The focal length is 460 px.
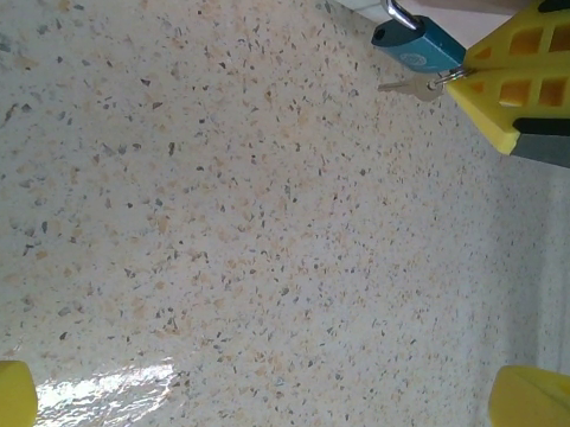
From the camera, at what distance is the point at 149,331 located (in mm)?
147

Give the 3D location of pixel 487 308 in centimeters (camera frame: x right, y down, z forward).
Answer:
(14.7, 7.0, 34.4)

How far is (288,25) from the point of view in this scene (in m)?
0.179

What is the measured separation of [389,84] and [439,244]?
106 millimetres

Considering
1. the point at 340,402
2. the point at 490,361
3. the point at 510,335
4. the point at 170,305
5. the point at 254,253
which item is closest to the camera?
the point at 170,305

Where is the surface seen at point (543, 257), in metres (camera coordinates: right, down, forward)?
(0.229, 0.040, 0.423)

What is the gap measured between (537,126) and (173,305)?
14.0 centimetres

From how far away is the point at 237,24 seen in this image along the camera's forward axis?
162 mm

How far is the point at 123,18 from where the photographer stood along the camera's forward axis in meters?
0.132

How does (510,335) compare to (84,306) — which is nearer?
(84,306)

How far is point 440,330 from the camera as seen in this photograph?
293 millimetres

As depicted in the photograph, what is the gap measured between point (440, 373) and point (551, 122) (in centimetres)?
19.0

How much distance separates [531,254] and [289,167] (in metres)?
0.303

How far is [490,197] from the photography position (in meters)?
0.329

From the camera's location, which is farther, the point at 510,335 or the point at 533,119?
the point at 510,335

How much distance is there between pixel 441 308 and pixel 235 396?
165mm

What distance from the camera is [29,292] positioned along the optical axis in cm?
11.9

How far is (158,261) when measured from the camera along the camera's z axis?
14.7cm

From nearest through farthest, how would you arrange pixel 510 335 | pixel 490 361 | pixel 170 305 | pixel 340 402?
pixel 170 305 < pixel 340 402 < pixel 490 361 < pixel 510 335

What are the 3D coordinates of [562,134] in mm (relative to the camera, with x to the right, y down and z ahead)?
(93, -26, 160)

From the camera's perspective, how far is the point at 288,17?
0.587ft

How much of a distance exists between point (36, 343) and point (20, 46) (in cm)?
7.9

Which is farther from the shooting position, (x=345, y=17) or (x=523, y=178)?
(x=523, y=178)
